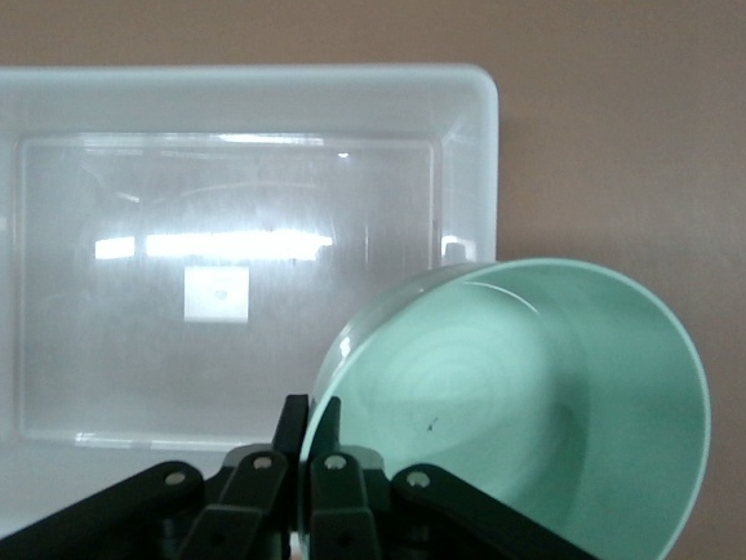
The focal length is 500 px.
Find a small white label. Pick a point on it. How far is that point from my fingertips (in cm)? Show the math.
Where the fingertips would meet: at (310, 445), depth ≈ 16.4 cm
Small white label: at (216, 292), depth ≈ 34.1 cm
Ahead = object depth - fingertip depth = 34.1 - 16.4 = 17.7 cm
Right of the fingertips ≈ -7.6 cm
Down from the fingertips ≈ -3.7 cm
Total distance = √(ahead² + right² + down²) = √(17.7² + (-7.6)² + (-3.7)²) = 19.6 cm
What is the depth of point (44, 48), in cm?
34.4
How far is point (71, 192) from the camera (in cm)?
34.3
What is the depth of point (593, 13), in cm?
33.4
